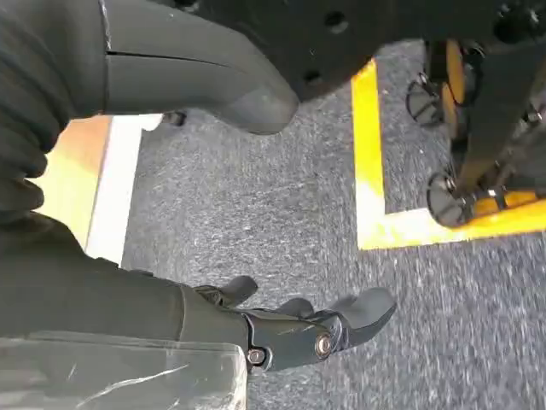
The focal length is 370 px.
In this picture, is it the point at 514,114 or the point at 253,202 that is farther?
the point at 253,202

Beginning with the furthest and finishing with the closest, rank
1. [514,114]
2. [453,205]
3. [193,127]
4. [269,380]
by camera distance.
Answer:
[193,127] > [269,380] > [453,205] > [514,114]

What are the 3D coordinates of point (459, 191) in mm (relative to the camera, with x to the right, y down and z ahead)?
(245, -17, 470)

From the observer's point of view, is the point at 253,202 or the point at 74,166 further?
the point at 74,166

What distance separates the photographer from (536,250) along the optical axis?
1.493 feet

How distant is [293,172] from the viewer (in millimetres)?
775

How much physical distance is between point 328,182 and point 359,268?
17.8 cm

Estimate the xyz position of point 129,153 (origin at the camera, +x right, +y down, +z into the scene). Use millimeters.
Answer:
(-492, -178, 1301)

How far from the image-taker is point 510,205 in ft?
1.56

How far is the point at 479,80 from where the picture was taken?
269 millimetres

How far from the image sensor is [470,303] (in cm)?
49.8

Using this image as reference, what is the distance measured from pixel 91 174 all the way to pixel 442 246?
3.844 ft

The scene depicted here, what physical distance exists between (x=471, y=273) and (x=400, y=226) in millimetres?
129

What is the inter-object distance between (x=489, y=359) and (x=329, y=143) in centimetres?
45.1

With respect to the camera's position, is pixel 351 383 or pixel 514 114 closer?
pixel 514 114

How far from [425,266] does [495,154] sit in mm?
241

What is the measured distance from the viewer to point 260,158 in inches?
33.59

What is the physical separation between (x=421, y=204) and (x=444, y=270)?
0.355 ft

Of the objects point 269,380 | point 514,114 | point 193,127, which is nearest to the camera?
point 514,114

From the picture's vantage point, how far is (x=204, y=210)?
96.0 cm

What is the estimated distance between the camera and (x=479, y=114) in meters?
0.30

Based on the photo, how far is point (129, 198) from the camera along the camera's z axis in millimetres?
1251

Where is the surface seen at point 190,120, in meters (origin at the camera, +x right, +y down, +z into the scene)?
(-0.237, -0.246, 1.088)
